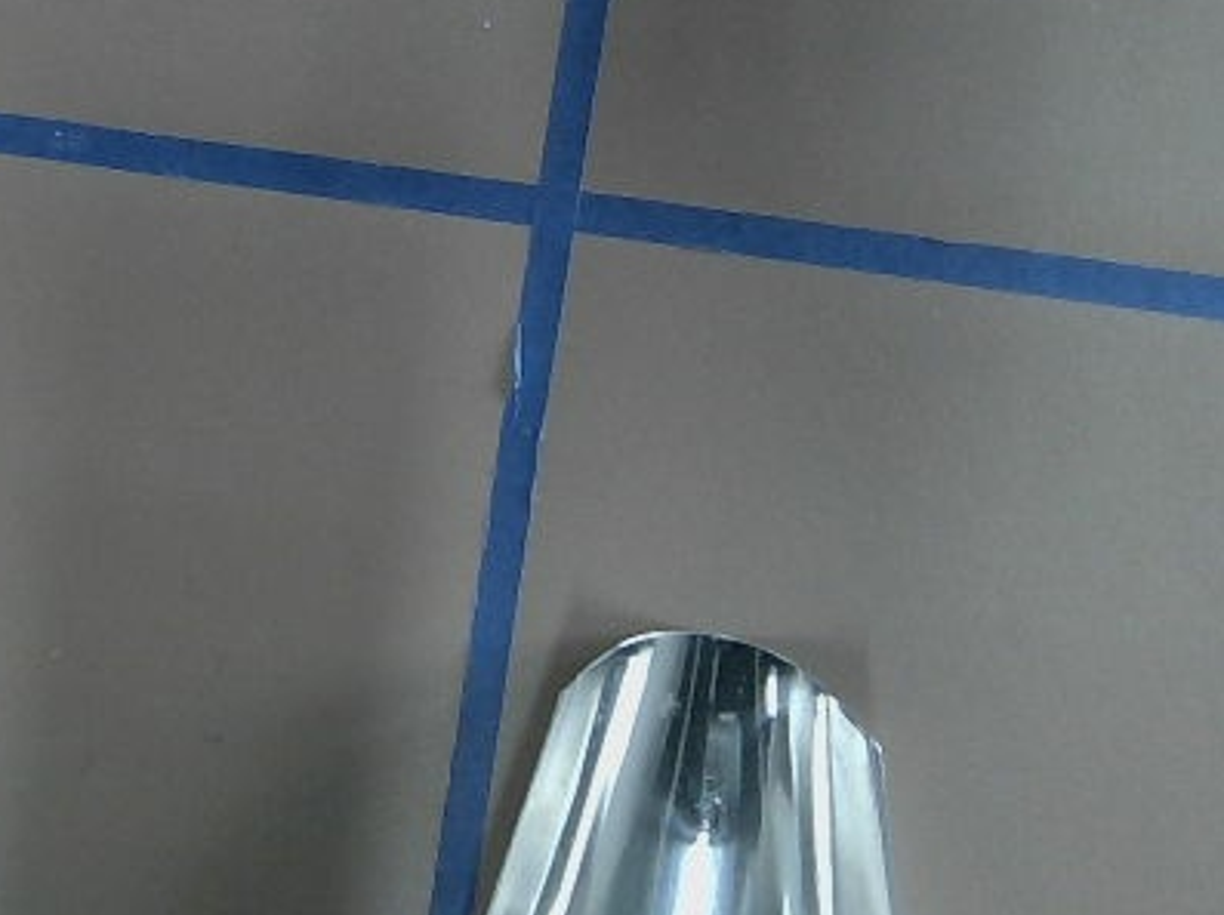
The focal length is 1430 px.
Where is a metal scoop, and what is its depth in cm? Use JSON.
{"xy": [692, 891], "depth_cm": 31.4}
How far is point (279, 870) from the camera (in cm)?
34.3
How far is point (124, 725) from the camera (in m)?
0.347
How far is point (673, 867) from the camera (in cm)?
31.5
